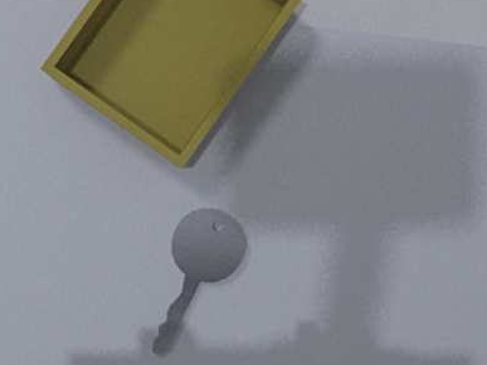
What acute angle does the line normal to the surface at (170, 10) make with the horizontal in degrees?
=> 90°.
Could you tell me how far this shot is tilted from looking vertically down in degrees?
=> 10°.
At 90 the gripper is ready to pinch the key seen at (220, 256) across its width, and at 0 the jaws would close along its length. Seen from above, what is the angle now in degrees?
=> 74°.
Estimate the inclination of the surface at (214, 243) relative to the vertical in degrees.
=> 90°.
